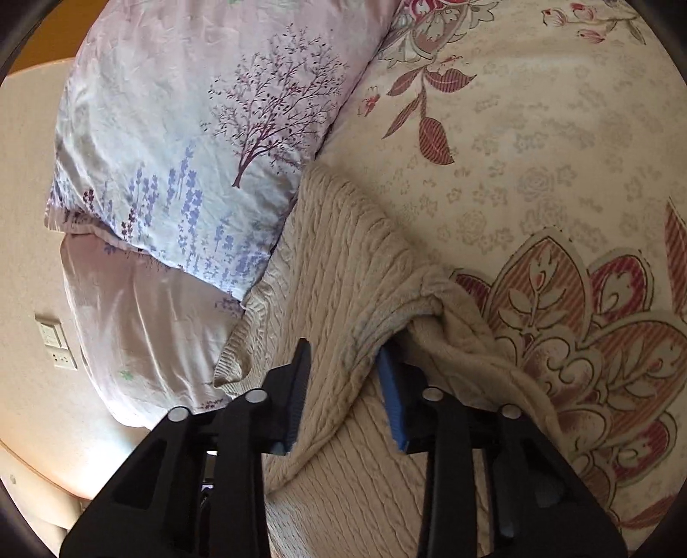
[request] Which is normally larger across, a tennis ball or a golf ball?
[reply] A tennis ball is larger across than a golf ball.
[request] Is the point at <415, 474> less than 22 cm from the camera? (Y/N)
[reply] Y
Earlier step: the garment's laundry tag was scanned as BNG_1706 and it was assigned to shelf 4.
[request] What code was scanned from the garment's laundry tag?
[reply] BNG_1706
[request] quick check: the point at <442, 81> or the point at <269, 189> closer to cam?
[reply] point at <442, 81>
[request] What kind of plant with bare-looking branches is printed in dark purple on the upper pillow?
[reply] Tree
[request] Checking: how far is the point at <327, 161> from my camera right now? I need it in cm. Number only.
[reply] 20.7
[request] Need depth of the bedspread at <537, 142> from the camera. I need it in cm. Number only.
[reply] 6.9
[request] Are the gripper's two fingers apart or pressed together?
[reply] The gripper is open, with a gap between its two fingers.
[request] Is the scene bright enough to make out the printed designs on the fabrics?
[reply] Yes, the light is good enough to see the printed designs clearly.
